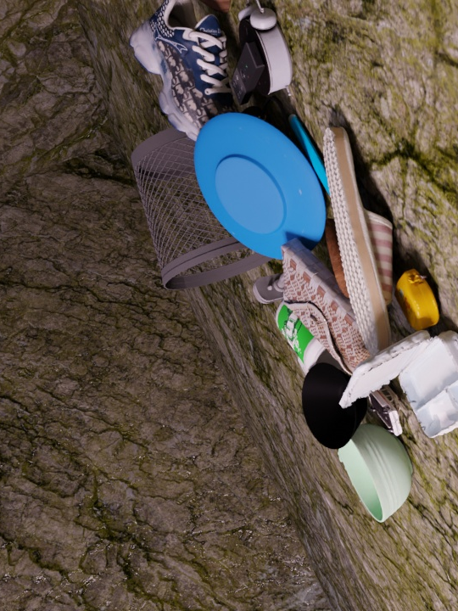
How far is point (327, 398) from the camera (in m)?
1.095
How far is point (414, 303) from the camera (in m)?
0.815
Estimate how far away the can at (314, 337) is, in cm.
119.0
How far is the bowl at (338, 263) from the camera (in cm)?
96.9
